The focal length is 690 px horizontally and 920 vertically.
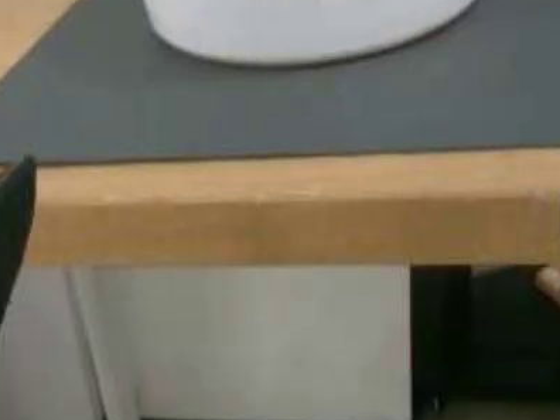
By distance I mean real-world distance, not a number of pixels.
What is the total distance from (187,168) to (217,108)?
3.9cm

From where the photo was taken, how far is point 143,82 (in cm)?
34.2

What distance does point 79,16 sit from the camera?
0.441m

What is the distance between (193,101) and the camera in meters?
0.317

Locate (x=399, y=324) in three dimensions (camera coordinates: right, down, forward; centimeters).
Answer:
(18.7, 13.5, 109.5)

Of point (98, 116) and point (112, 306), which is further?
point (112, 306)

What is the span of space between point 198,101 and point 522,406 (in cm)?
109.3

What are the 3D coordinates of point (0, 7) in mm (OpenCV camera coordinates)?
(-200, -109, 481)

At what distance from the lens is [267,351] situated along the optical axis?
114.8cm

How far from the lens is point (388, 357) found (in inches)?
44.17

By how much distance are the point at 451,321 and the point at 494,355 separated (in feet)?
0.303

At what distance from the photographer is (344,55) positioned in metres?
0.328

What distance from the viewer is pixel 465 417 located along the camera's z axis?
49.22 inches

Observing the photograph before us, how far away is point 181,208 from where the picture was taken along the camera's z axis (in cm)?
26.5

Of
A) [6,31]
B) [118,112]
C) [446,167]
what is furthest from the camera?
[6,31]

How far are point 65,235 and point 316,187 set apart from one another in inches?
4.13

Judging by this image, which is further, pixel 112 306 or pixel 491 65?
pixel 112 306

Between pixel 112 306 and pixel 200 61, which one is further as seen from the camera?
pixel 112 306

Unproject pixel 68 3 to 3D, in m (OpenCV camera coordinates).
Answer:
(-0.146, -0.107, 0.467)

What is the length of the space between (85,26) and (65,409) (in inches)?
34.76

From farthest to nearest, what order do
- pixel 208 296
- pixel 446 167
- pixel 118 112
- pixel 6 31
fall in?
1. pixel 208 296
2. pixel 6 31
3. pixel 118 112
4. pixel 446 167

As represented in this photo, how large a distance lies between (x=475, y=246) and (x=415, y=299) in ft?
2.831

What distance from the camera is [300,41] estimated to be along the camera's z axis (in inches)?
12.61
